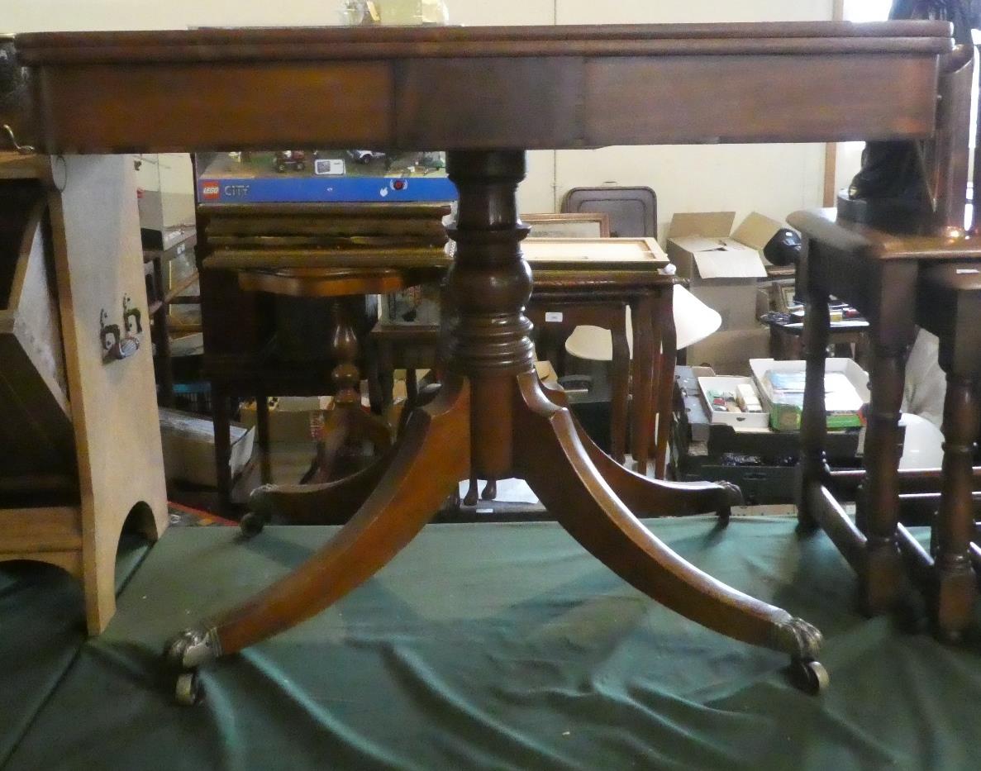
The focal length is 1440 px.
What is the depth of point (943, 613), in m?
1.683
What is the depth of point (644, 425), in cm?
239.5
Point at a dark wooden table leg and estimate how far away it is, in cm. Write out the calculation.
Location: (885, 434)
Endpoints: (873, 613), (893, 266)
Span in the image = √((893 − 873)² + (613 − 266)²) = 348 px
Real span ≈ 40.8 cm
Depth = focal length × real span / span in the image = 1440 × 40.8 / 348 = 168.8 cm
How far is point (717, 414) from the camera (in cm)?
251.2
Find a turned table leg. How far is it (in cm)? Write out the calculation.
Location: (811, 391)
Endpoints: (809, 530), (811, 245)
Span in the image = √((811 − 809)² + (530 − 245)²) = 285 px
Real span ≈ 37.8 cm
Depth = focal length × real span / span in the image = 1440 × 37.8 / 285 = 191.0 cm
